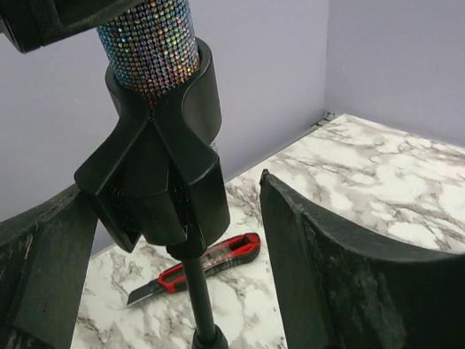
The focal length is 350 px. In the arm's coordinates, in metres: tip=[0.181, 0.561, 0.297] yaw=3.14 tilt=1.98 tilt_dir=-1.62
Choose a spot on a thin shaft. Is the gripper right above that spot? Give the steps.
Thin shaft: at (207, 321)
Where the gripper would land: (179, 184)
Offset right in the image: about 0.001 m
Offset up in the image: about 0.011 m (measured parallel to the ground, though from here the point appears below the landing spot)
Image right, in the arm's axes = (cos(yaw), sin(yaw)) = (cos(3.14), sin(3.14)) = (-1.000, 0.002)
Image up, in the arm's axes = (-sin(yaw), cos(yaw)) = (-0.002, -1.000)
Move = offset right * image right + offset up * image up = 0.001 * (-1.000, 0.002) + 0.011 * (-0.002, -1.000) = (-0.001, -0.011) m
Target = tip + move = (0.181, 0.561) + (-0.001, -0.011) = (0.180, 0.550) m
Length of the move = sqrt((-0.001)^2 + (-0.011)^2) = 0.011 m
Lined up (within 0.02 m)? 0.011 < 0.02, so yes
